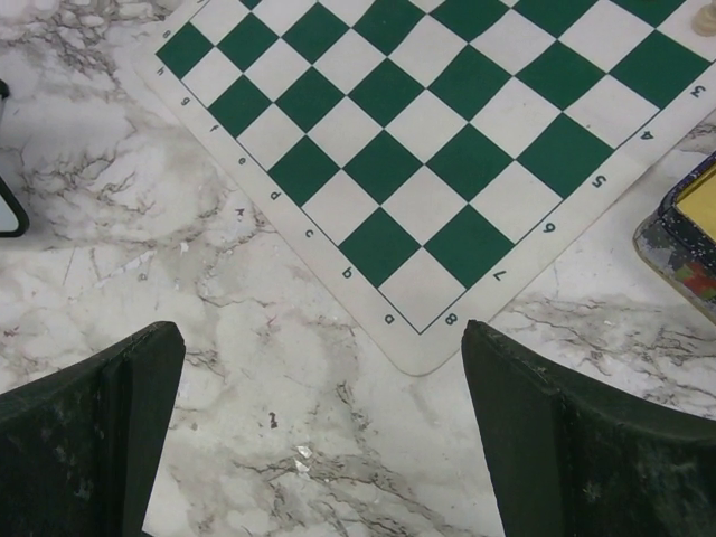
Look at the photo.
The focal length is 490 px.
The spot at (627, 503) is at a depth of 6.7 cm.
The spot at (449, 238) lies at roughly 28.8 cm from the camera.
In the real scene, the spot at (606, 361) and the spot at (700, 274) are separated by 6.1 cm, point to point.
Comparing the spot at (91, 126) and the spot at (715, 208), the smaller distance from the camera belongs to the spot at (715, 208).
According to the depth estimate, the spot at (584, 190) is 27.5 cm from the camera.
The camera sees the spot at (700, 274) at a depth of 22.5 cm.
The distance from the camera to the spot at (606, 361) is 25.6 cm.
